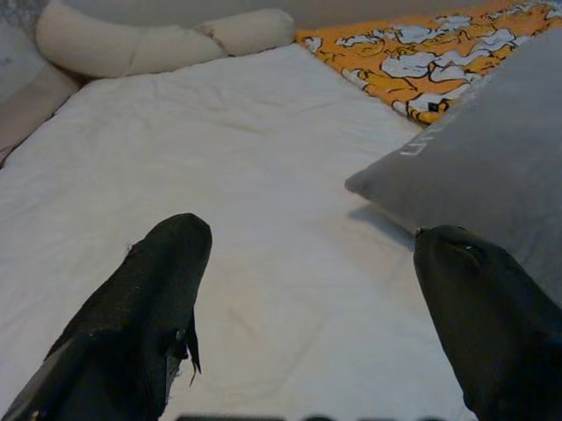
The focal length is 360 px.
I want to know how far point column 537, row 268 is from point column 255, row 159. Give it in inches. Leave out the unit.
15.5

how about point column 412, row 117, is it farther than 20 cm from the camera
yes

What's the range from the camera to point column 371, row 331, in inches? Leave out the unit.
11.7

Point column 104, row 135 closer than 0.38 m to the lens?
no

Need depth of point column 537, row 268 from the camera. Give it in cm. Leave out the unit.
26.1

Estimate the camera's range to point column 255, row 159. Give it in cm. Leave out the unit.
55.7

